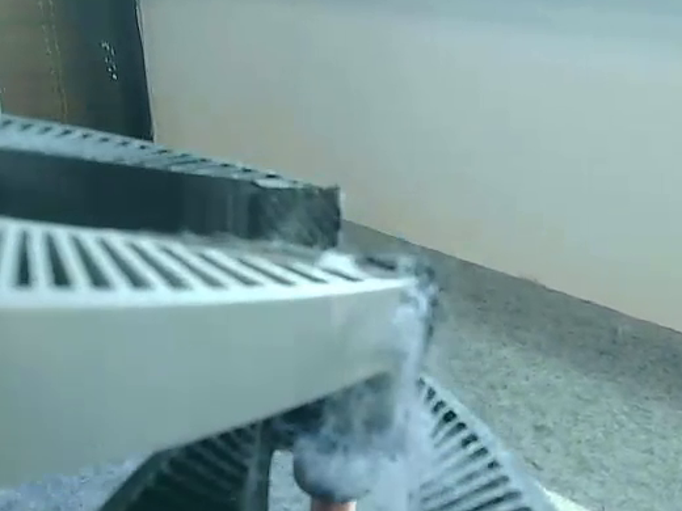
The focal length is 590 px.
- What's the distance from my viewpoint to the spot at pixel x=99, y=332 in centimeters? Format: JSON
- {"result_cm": 6.2}
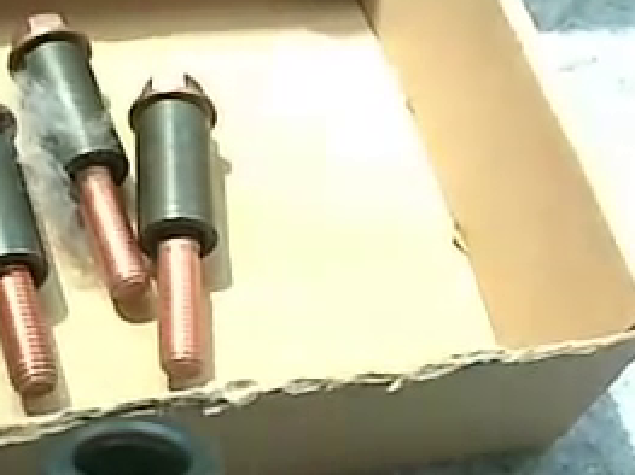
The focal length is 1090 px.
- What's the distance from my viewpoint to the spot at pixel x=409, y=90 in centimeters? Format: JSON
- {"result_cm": 29.1}
